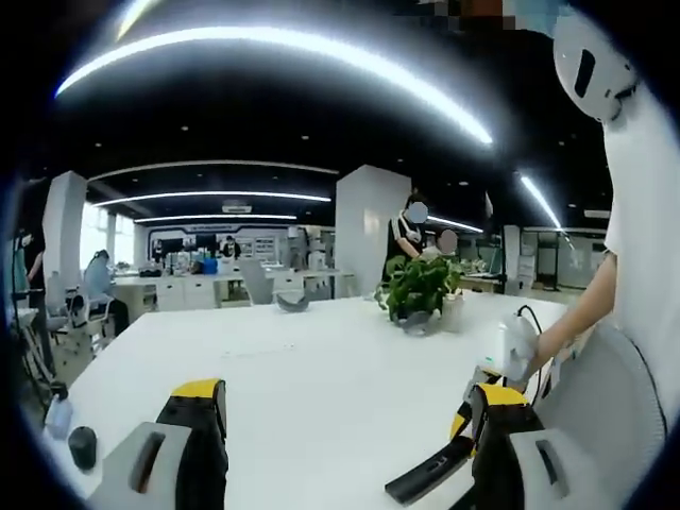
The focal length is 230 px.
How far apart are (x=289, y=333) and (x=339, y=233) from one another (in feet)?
10.209

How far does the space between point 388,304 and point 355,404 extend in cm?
54.5

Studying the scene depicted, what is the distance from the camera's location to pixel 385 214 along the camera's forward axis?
10.594 feet

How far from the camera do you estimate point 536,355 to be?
0.193m

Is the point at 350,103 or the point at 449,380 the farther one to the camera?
the point at 350,103

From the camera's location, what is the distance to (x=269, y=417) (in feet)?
1.031

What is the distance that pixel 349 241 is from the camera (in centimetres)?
351.5

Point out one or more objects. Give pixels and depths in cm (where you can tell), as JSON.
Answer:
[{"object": "potted green plant", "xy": [420, 289], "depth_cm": 82.1}, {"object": "bare white table", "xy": [319, 372], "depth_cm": 49.2}, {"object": "remote control", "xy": [428, 476]}]

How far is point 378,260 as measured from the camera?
3.182 meters

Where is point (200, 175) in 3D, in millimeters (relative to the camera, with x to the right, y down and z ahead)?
(-2818, -1823, 3205)

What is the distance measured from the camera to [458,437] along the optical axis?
0.783 feet

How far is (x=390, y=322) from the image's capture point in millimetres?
888

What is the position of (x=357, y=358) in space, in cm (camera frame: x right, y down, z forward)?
(1.7, 22.7, 57.0)

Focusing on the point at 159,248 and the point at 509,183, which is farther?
the point at 159,248

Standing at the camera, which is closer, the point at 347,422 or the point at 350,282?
the point at 347,422

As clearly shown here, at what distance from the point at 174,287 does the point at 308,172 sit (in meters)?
2.915

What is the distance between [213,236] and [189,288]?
8.780 feet

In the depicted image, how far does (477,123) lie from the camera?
5.759 feet
